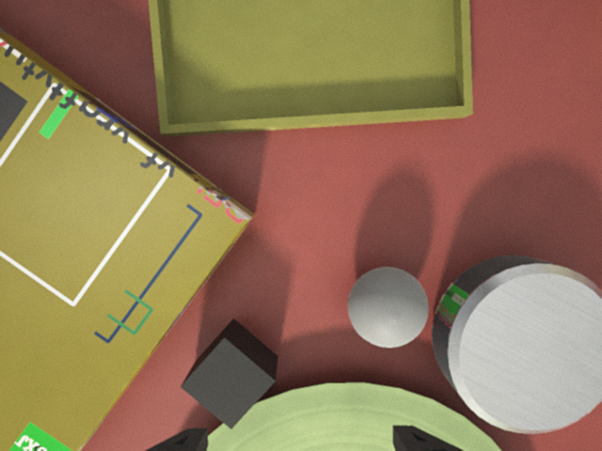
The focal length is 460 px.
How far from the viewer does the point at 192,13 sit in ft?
0.766

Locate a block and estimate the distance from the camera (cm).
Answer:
[231, 374], 22.0 cm

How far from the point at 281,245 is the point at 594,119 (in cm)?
18.0

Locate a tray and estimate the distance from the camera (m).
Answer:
(308,63), 0.236 m

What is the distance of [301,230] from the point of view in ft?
0.810

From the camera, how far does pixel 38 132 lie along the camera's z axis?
0.208 meters

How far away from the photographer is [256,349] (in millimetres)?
236

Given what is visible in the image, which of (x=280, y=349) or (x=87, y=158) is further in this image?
(x=280, y=349)

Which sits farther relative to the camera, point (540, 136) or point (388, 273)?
point (540, 136)

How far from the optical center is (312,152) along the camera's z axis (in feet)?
0.798

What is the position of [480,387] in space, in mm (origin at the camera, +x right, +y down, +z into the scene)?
(86, 78, 219)

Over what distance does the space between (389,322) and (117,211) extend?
13.6 cm

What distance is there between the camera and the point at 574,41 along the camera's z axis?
0.787 feet

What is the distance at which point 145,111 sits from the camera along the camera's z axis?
0.241 m

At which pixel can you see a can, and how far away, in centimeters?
[522,343], 21.8 centimeters

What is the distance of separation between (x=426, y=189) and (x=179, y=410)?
18.2 centimetres

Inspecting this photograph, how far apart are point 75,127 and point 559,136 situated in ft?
0.796

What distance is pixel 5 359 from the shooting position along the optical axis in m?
0.217

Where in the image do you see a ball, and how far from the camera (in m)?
[388, 307], 0.211 m

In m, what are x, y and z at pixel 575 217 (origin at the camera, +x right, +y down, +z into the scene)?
(0.148, -0.004, 0.248)
